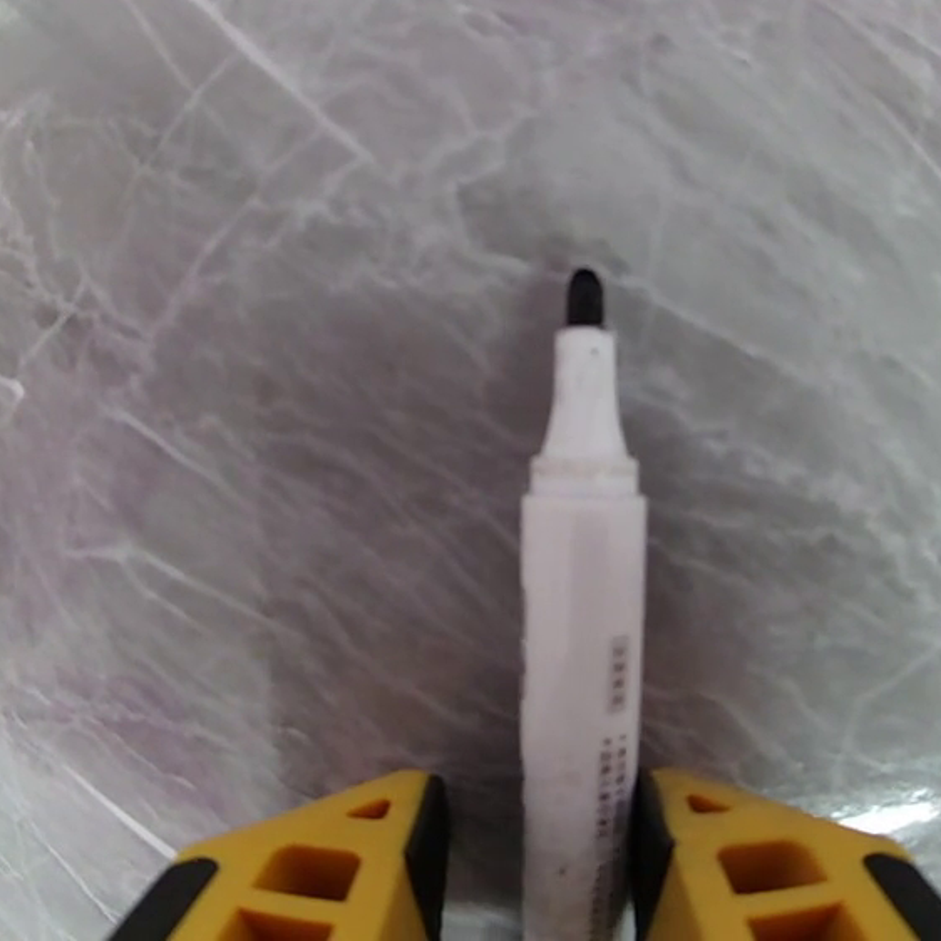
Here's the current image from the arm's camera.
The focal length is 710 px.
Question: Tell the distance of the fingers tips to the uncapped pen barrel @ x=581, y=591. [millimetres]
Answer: 36 mm

